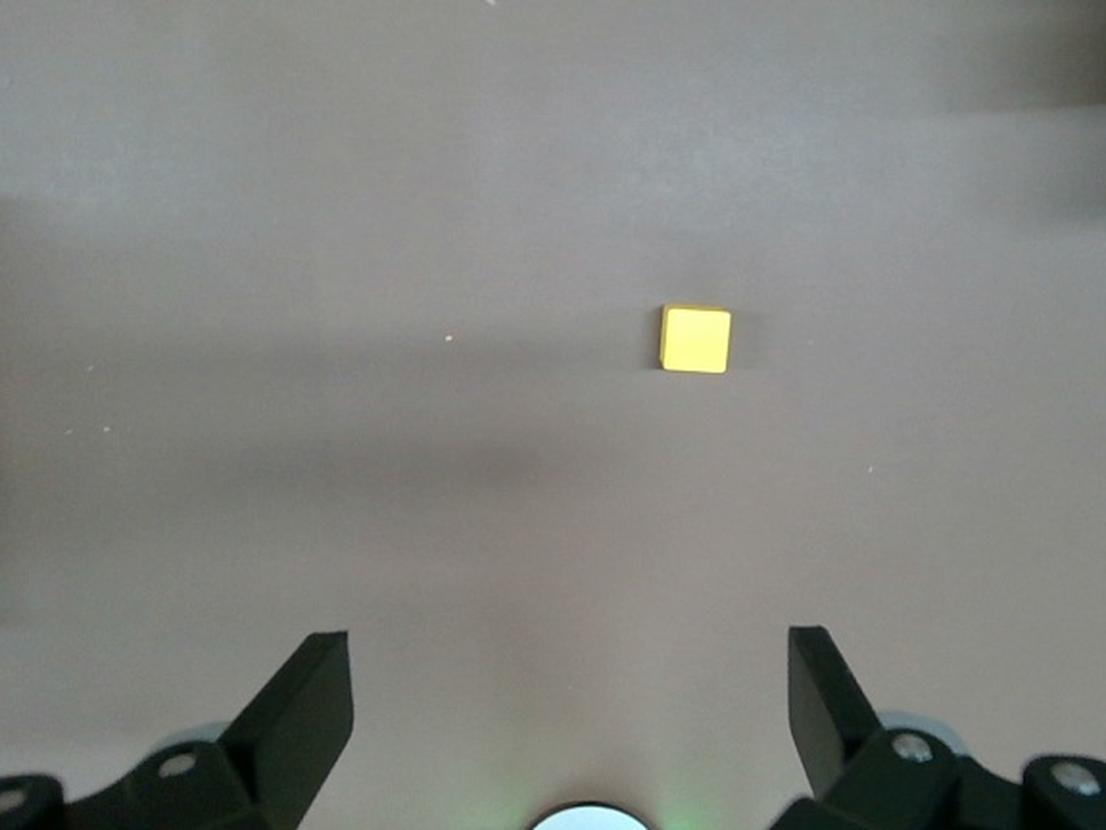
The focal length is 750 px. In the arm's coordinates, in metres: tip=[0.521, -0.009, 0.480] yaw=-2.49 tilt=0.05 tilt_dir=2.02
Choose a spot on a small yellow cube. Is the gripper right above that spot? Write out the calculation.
Small yellow cube: at (694, 329)
Where the gripper would land: (606, 346)
Gap right in the image ≈ 0.070 m
Gap up in the image ≈ 0.019 m
Image right, in the arm's axes = (cos(yaw), sin(yaw)) = (cos(-2.49), sin(-2.49)) = (-0.795, -0.606)
Image up, in the arm's axes = (-sin(yaw), cos(yaw)) = (0.606, -0.795)
Move = gap right × image right + gap up × image up = 0.070 × (-0.795, -0.606) + 0.019 × (0.606, -0.795) = (-0.044, -0.058) m
Goal = tip + move = (0.521, -0.009) + (-0.044, -0.058) = (0.477, -0.067) m
Distance to move = √((-0.044)² + (-0.058)²) = 0.073 m
Lined up (within 0.02 m)? 0.073 ≥ 0.02, so no
